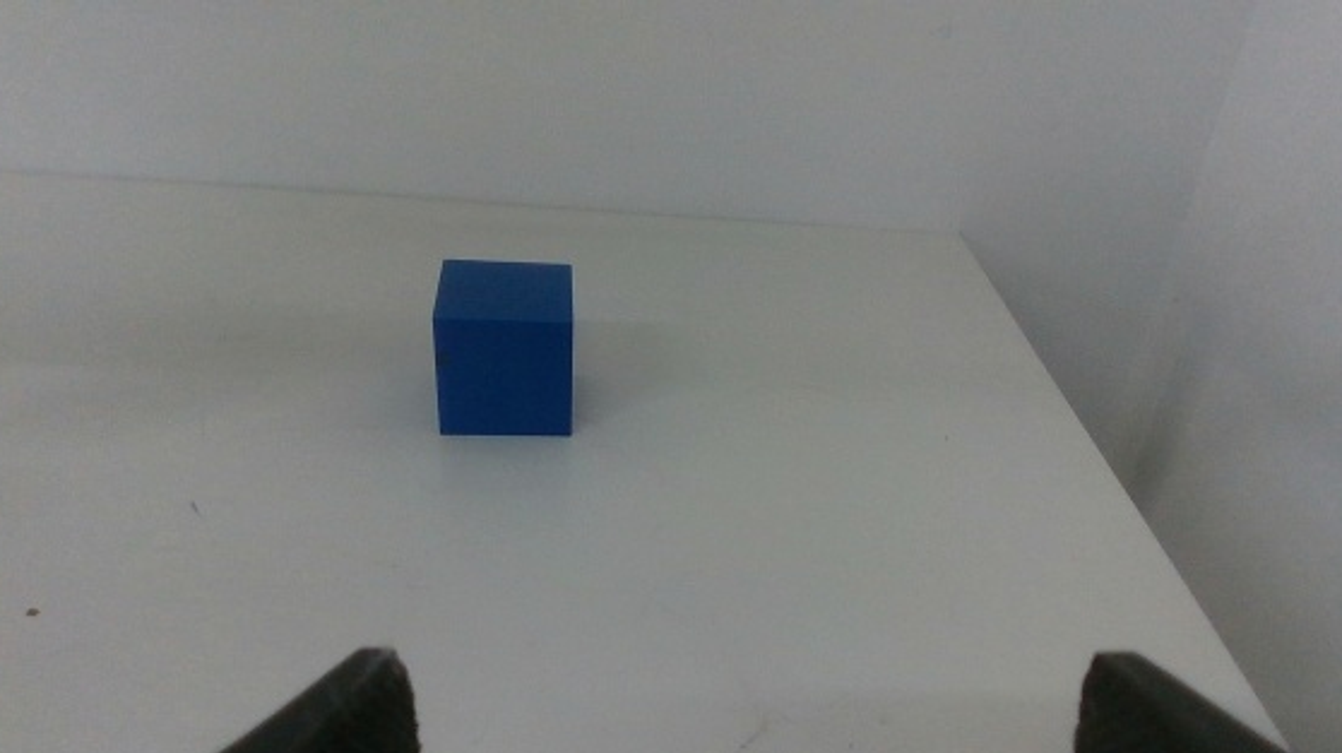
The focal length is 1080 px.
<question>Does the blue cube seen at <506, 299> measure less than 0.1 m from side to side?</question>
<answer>Yes.</answer>
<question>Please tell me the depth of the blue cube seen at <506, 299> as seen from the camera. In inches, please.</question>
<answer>16.6 in.</answer>
